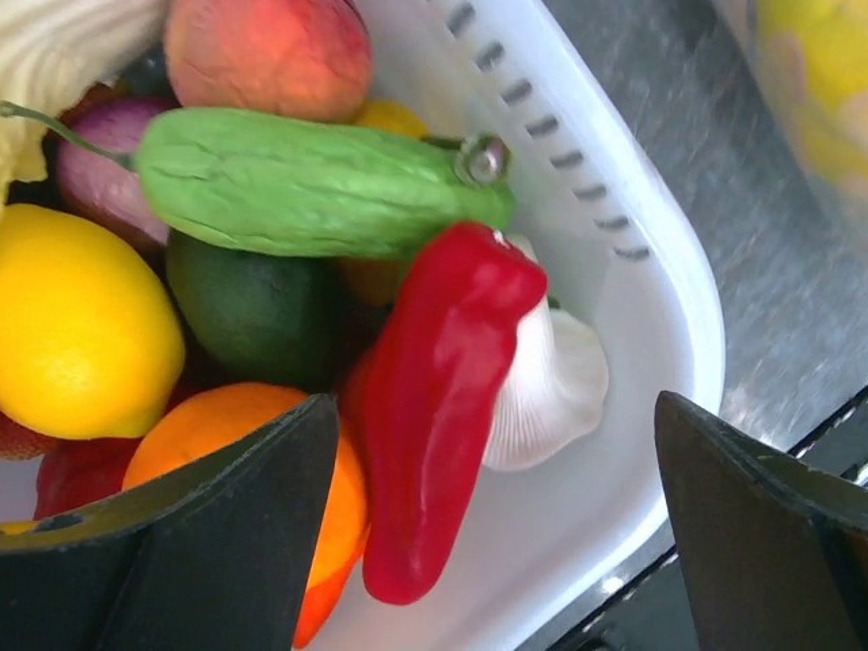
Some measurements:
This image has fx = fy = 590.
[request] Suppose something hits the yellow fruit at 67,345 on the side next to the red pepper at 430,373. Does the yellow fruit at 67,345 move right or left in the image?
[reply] left
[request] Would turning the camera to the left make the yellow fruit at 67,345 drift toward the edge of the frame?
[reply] no
